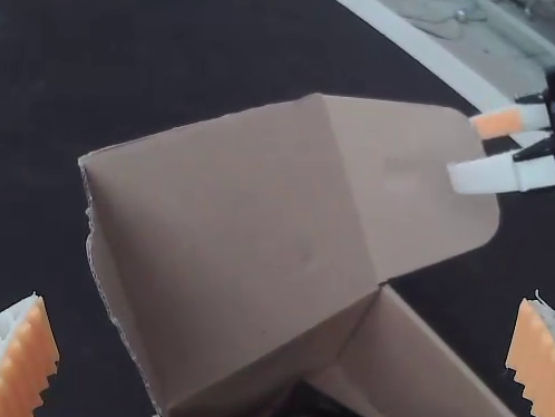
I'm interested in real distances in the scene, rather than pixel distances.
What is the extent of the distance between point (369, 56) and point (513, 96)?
2.34 metres

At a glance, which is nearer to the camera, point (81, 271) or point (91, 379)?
point (91, 379)

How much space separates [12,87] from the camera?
0.59m

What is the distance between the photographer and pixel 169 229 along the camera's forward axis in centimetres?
30.4

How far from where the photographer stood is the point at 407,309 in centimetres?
37.9

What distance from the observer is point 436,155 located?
1.195 ft

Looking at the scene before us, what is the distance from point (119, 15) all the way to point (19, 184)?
35.3cm

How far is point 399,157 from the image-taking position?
369mm

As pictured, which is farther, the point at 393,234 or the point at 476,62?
the point at 476,62

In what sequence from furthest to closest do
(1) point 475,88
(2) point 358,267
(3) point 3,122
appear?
(1) point 475,88 → (3) point 3,122 → (2) point 358,267

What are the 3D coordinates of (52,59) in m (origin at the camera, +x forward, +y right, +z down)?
(0.641, -0.257, -0.170)

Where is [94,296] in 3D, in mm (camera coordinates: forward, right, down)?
(433, -135, 64)

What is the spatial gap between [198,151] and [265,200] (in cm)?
4.9

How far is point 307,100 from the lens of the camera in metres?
0.36

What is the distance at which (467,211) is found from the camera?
364mm

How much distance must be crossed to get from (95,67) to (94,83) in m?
0.04

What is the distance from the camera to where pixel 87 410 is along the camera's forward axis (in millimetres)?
364

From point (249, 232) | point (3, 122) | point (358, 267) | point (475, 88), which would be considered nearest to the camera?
point (249, 232)

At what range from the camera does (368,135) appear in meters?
0.37

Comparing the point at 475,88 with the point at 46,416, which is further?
the point at 475,88

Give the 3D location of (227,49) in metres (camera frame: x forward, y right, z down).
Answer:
(0.751, -0.063, -0.199)

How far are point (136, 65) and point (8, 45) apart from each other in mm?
166

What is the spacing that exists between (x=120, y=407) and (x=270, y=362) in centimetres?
11.1
